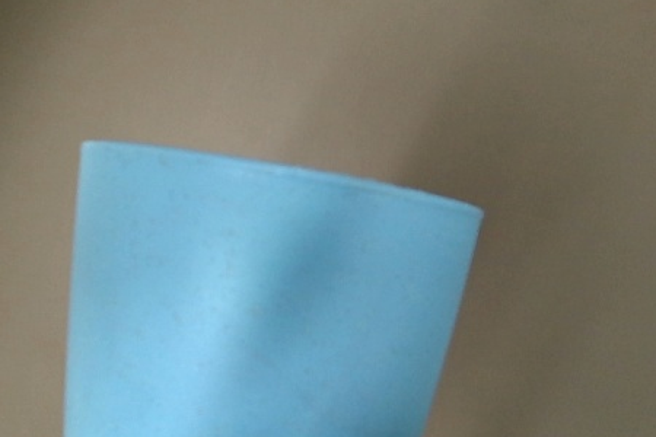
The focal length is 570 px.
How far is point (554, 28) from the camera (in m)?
0.435
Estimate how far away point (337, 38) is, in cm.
46.1
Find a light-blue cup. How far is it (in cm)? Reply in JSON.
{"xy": [263, 308], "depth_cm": 12.9}
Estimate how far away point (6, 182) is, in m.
0.498
